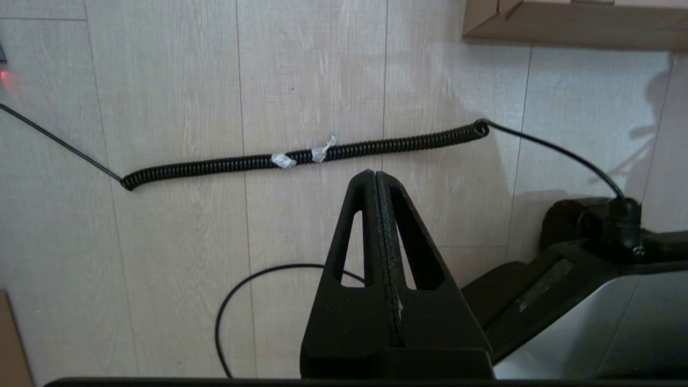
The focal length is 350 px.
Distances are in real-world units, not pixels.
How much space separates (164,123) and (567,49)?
54.4 centimetres

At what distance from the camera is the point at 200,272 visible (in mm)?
520

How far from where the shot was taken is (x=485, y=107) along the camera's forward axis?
47.1 centimetres

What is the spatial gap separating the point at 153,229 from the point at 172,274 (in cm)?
7.3

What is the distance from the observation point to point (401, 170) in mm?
491

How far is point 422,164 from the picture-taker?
48.9 cm

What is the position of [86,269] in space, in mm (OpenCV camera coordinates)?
(-382, 105, 518)

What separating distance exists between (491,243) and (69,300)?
2.096 ft

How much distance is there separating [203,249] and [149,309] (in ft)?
0.43

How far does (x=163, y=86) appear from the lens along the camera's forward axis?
18.19 inches

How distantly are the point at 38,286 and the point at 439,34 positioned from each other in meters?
0.68

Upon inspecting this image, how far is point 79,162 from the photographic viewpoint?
483 millimetres

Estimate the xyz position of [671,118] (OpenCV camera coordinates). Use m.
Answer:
(0.448, -0.109, 0.474)

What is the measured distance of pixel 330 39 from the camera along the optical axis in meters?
0.45

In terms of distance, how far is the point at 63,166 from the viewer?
1.587ft

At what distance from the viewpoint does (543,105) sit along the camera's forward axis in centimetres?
47.0

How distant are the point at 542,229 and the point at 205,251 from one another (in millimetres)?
486

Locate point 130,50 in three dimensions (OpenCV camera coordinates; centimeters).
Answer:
(-27.5, -19.1, 45.1)
